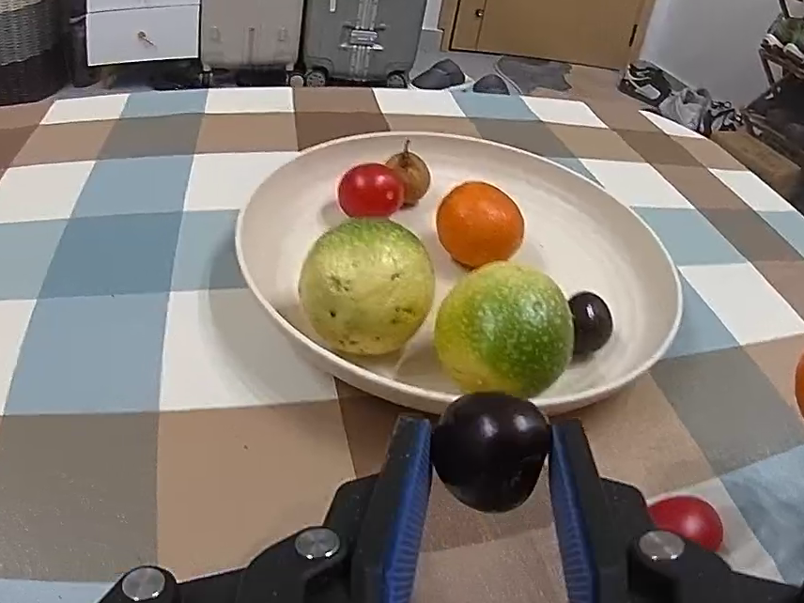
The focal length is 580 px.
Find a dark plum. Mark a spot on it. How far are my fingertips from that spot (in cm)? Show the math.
Where the fingertips would meet: at (488, 434), depth ≈ 13.1 cm
Dark plum: at (489, 464), depth ≈ 11.4 cm
Ahead = object depth - fingertip depth = 11.4 - 13.1 = -1.7 cm
Right of the fingertips ≈ 0.0 cm
Down from the fingertips ≈ 0.2 cm
Total distance = √(ahead² + right² + down²) = √((-1.7)² + 0.0² + 0.2²) = 1.7 cm
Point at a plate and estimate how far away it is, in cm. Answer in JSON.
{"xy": [638, 251], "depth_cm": 28.7}
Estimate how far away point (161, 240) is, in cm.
24.4
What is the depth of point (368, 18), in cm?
148.1
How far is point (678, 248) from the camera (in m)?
0.340
